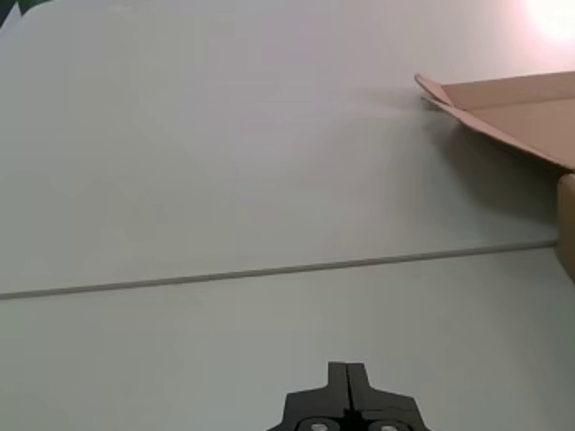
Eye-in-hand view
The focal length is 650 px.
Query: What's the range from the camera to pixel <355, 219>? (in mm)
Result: Close to 410 millimeters.
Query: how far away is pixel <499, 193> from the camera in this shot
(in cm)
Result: About 41.9 centimeters.
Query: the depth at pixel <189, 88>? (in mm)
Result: 590 millimeters, roughly.
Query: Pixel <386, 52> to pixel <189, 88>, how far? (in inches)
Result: approx 7.7 inches
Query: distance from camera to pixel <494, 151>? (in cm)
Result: Close to 45.8 centimeters.
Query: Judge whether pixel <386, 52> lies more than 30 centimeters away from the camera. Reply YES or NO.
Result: YES
